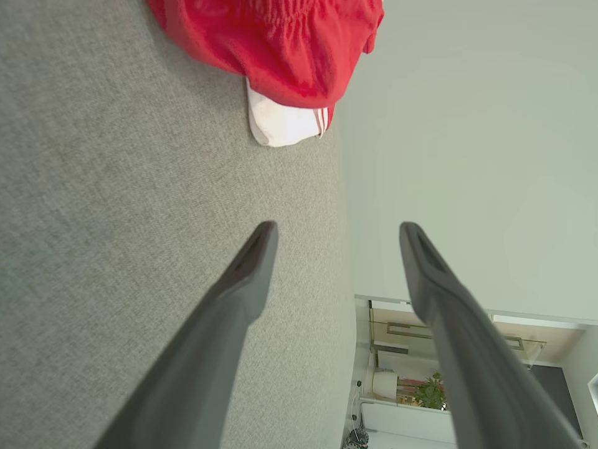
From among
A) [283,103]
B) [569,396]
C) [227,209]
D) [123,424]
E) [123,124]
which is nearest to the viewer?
[123,424]

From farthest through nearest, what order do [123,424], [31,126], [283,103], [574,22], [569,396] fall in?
[569,396] > [574,22] > [283,103] > [31,126] > [123,424]

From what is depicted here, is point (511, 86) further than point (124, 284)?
Yes

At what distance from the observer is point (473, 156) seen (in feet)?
2.231

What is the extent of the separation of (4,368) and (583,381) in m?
4.354

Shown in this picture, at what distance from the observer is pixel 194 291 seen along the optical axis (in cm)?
16.3

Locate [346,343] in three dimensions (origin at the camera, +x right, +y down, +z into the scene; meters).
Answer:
(0.081, 0.201, 0.512)

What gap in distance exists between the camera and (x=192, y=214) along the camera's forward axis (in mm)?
153

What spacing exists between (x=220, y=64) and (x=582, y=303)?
113.9 cm

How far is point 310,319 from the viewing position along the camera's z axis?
309 millimetres

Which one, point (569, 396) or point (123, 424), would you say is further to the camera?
point (569, 396)

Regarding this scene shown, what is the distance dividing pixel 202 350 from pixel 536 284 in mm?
1041

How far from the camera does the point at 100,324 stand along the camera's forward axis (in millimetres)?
127

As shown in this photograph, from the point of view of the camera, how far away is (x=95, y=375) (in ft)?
0.426

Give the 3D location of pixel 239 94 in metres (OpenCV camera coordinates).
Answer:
(-0.033, -0.072, 0.170)

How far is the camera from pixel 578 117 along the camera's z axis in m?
0.555

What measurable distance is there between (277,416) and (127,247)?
0.222 m

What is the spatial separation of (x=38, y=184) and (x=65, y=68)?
0.124ft

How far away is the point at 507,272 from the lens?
826 mm

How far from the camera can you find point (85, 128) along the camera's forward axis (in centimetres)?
10.7

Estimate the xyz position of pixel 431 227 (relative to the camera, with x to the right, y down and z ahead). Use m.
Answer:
(0.373, 0.008, 0.823)

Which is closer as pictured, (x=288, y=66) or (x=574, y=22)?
(x=288, y=66)

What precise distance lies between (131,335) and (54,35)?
0.378 ft
